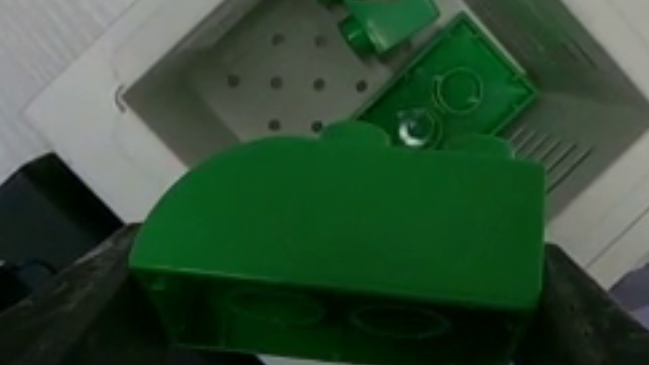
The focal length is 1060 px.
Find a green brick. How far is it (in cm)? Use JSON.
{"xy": [339, 242], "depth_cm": 12.5}
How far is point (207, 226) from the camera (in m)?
0.127
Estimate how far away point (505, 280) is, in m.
0.122
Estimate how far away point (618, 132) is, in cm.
21.5
